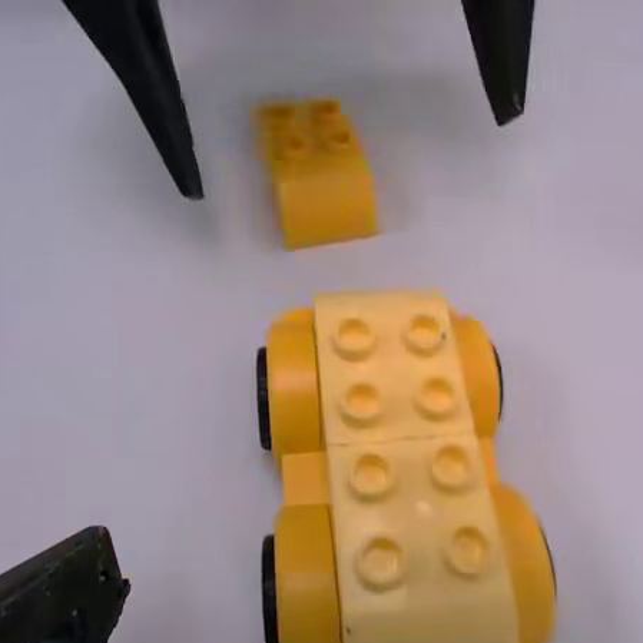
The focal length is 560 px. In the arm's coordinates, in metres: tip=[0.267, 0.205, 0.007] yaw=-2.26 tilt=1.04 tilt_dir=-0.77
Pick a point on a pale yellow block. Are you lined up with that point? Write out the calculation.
Pale yellow block: at (388, 358)
Going straight down, the gripper lands at: (386, 568)
Gap right in the image ≈ 0.001 m
Gap up in the image ≈ 0.045 m
Image right, in the arm's axes = (cos(yaw), sin(yaw)) = (cos(-2.26), sin(-2.26)) = (-0.636, -0.772)
Image up, in the arm's axes = (-sin(yaw), cos(yaw)) = (0.772, -0.636)
Move = gap right × image right + gap up × image up = 0.001 × (-0.636, -0.772) + 0.045 × (0.772, -0.636) = (0.034, -0.029) m
Target = tip + move = (0.267, 0.205) + (0.034, -0.029) = (0.301, 0.176) m
Length of the move = √(0.034² + (-0.029)²) = 0.045 m
Lined up (within 0.02 m)? 0.045 ≥ 0.02, so no
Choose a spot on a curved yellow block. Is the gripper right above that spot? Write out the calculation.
Curved yellow block: at (305, 557)
Going straight down, the gripper lands at: (386, 568)
Gap right in the image ≈ -0.015 m
Gap up in the image ≈ 0.003 m
Image right, in the arm's axes = (cos(yaw), sin(yaw)) = (cos(-2.26), sin(-2.26)) = (-0.636, -0.772)
Image up, in the arm's axes = (-sin(yaw), cos(yaw)) = (0.772, -0.636)
Move = gap right × image right + gap up × image up = -0.015 × (-0.636, -0.772) + 0.003 × (0.772, -0.636) = (0.012, 0.010) m
Target = tip + move = (0.267, 0.205) + (0.012, 0.010) = (0.279, 0.215) m
Length of the move = √(0.012² + 0.010²) = 0.016 m
Lined up (within 0.02 m)? 0.016 < 0.02, so yes
